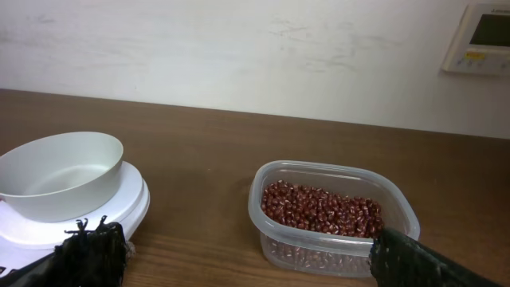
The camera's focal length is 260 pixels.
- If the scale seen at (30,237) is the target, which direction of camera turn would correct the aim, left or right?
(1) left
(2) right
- (1) left
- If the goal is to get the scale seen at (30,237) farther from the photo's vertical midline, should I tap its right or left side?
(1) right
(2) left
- (1) right
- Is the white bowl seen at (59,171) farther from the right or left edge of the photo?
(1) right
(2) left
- (1) right
